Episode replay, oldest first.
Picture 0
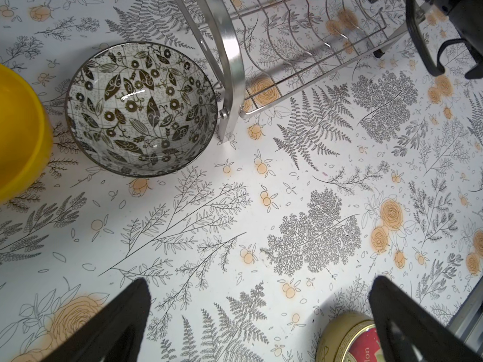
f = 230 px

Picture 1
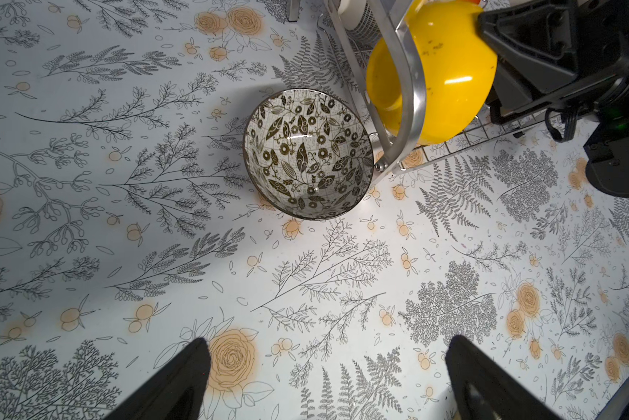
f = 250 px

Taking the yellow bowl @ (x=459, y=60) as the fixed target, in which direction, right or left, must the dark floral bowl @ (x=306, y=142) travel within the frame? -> right
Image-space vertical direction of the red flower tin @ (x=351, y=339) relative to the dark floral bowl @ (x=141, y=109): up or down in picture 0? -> down
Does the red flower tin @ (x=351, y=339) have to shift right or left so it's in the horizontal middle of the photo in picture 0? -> left
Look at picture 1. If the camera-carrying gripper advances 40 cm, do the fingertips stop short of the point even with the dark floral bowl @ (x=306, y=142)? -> No.
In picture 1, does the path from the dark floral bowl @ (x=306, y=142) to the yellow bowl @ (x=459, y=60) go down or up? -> up
